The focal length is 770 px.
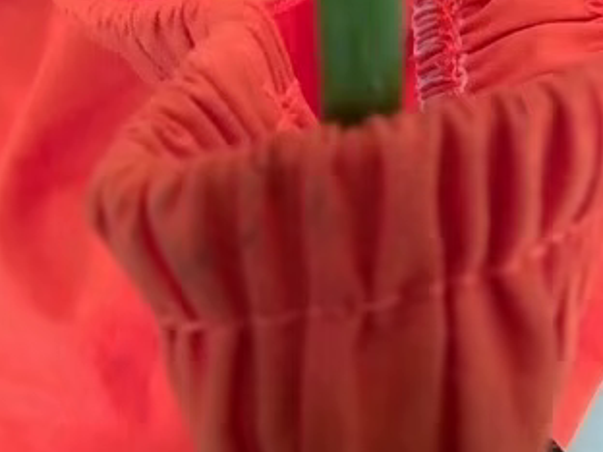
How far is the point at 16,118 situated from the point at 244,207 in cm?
13.5

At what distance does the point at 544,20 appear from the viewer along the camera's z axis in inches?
4.00

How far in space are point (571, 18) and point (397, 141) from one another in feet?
0.152

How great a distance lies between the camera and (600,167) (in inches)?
2.97

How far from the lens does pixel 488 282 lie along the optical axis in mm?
70

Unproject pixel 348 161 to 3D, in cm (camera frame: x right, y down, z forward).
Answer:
(0.4, -0.6, 6.8)

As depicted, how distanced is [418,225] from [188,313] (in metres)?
0.023

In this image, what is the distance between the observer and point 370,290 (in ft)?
0.223

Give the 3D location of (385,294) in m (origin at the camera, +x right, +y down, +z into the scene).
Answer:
(0.007, 0.006, 0.068)

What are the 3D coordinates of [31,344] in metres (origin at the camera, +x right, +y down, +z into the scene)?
(-0.063, 0.028, 0.178)

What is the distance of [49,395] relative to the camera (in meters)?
0.177

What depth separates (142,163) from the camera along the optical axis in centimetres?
7.5

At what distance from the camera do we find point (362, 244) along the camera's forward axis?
6.8 cm

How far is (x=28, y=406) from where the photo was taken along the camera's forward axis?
0.177 m

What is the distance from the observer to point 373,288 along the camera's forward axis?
0.223 ft

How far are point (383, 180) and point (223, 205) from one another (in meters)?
0.015

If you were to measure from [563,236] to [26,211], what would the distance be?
14.2 centimetres
